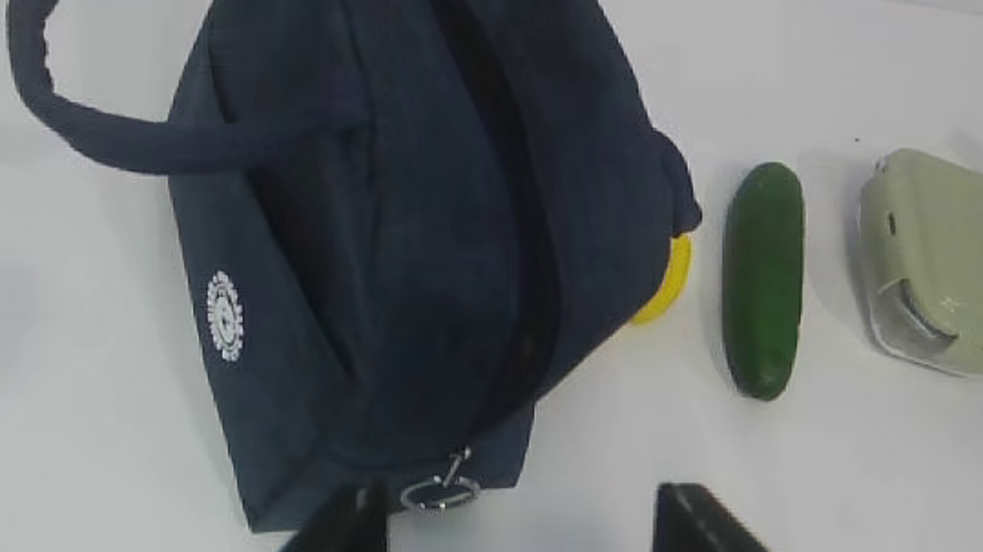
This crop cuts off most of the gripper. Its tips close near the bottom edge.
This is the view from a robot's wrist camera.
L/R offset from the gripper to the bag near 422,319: left 1.0 inches
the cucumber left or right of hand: right
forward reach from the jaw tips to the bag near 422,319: 4.9 inches
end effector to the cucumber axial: 11.7 inches
